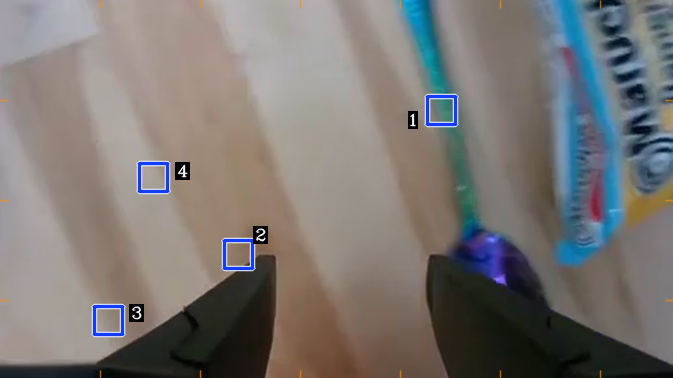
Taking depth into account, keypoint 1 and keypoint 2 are 10 centimetres apart.
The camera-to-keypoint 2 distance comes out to 18 centimetres.
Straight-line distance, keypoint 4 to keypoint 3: 6 centimetres.
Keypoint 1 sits 19 centimetres from the camera.
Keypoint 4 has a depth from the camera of 17 centimetres.
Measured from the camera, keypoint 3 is 17 centimetres away.
